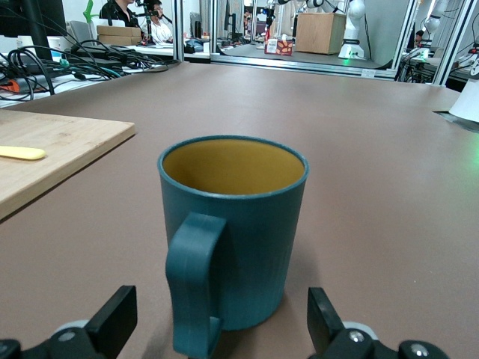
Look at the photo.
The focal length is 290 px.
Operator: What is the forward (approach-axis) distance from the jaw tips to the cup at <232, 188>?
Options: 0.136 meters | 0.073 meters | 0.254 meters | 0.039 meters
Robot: 0.039 meters
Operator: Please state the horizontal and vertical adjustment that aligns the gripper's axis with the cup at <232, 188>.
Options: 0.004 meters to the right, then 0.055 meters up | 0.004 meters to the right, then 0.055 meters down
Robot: 0.004 meters to the right, then 0.055 meters up
